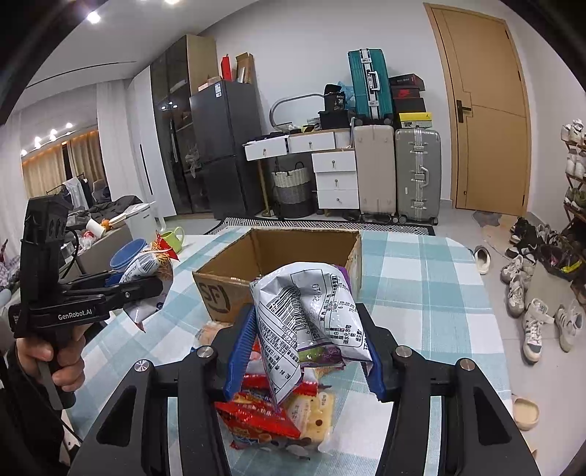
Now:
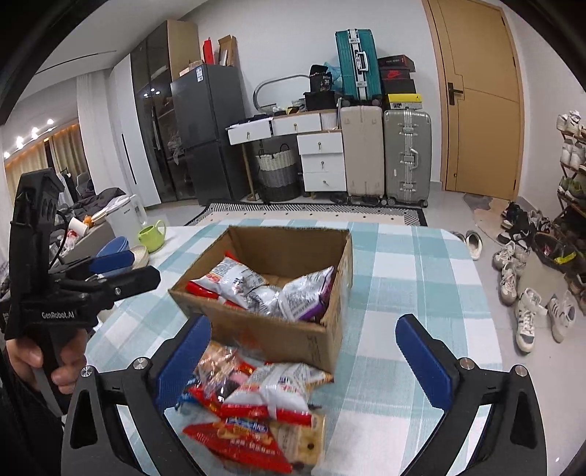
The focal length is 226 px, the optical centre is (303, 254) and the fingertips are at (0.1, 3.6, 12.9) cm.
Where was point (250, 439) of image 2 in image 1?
[261, 406]
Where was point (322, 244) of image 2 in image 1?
[334, 243]
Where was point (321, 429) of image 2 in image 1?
[330, 407]
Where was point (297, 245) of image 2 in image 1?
[312, 245]
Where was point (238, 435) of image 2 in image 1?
[250, 401]
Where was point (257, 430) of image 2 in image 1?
[268, 401]
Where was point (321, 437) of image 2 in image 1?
[329, 414]
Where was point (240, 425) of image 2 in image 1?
[253, 395]
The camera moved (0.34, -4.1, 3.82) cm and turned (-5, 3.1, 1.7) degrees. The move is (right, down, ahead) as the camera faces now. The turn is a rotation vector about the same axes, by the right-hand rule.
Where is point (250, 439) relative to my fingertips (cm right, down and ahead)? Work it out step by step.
In image 1: (261, 406)
Lens distortion: too large to triangulate
Depth by eye ~ 15.6 cm
Right of the camera ~ -5.1 cm
Down from the camera ~ 17.7 cm
Offset = (right, down, depth) - fingertips = (-5.1, 17.7, 15.6) - (0.1, 3.6, 12.9) = (-5.2, 14.1, 2.7) cm
Between the fingers? no
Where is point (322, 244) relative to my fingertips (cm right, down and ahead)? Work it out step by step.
In image 1: (334, 243)
Lens distortion: small
Corrected for the turn = (334, 243) rotated by (5, -3.1, -1.7) degrees = (321, 222)
Parallax in y = 222 - 244 = -22 px
Pixels from centre = 222 - 254 = -32 px
Depth = (focal length * move down - pixels from centre * move ahead) / parallax = (226 * (-4.1) - (-32) * 3.82) / (-22) = (-926.6 - (-122.24)) / (-22) = -804.36 / (-22) = 36.6 cm
Right of the camera = (x - centre x) * depth / focal length = (322 - 303) * 36.6 / 226 = 3.1 cm
Down from the camera = (y - centre y) * depth / focal length = (244 - 254) * 36.6 / 226 = -1.6 cm
Offset = (right, down, depth) - fingertips = (3.1, -1.6, 36.6) - (0.1, 3.6, 12.9) = (3.0, -5.2, 23.7) cm
Between the fingers? no
